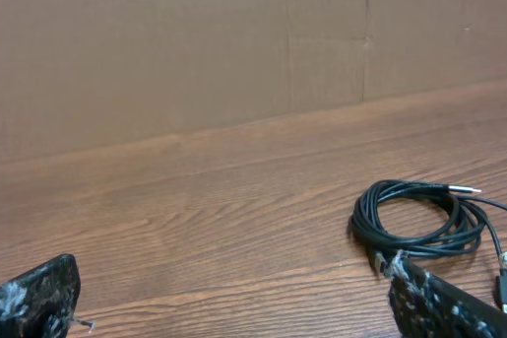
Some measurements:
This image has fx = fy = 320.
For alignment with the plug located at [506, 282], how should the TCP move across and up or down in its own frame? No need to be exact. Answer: 0.21 m right / 0.12 m down
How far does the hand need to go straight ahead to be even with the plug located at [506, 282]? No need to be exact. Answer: 0.11 m
